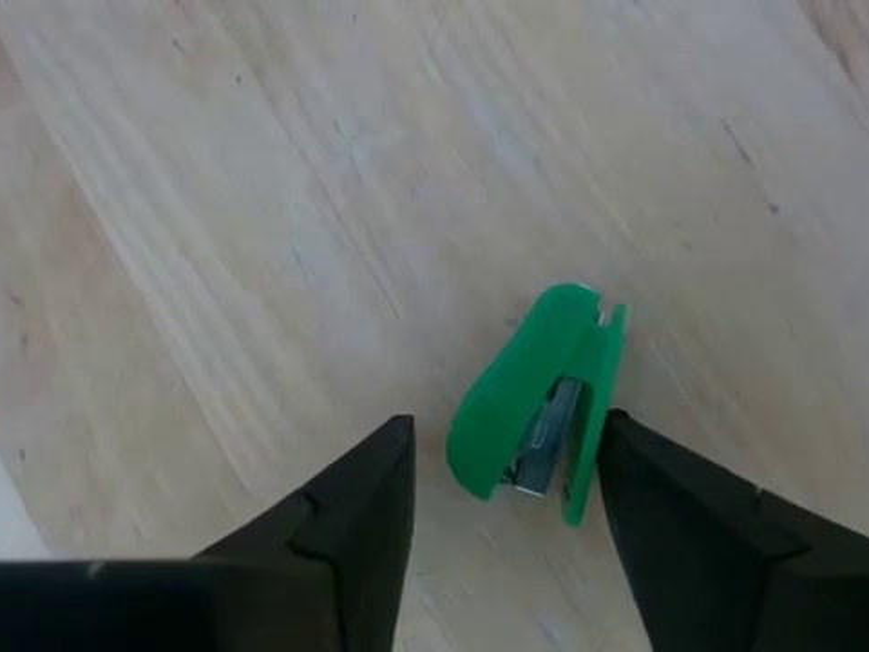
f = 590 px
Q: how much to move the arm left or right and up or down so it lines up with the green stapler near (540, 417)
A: It needs 0 centimetres right and 1 centimetre up.
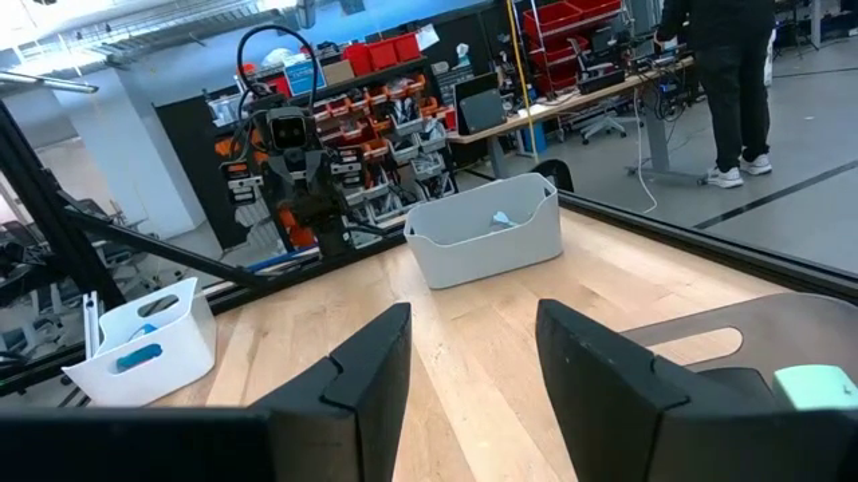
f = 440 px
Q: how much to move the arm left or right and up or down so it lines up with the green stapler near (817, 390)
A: It needs 17 centimetres right and 8 centimetres down.
